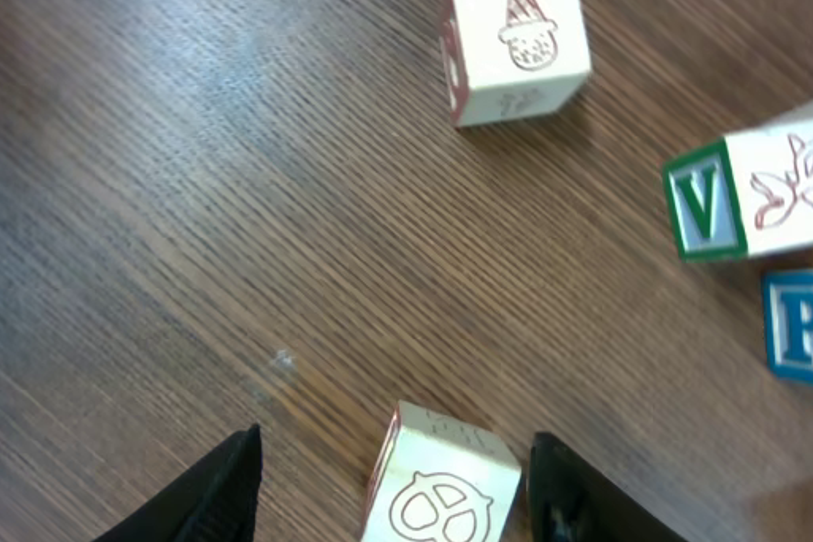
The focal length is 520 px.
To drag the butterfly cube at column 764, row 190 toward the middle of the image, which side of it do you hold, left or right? left
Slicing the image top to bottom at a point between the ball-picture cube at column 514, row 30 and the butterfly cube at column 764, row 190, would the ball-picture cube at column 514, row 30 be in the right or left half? left
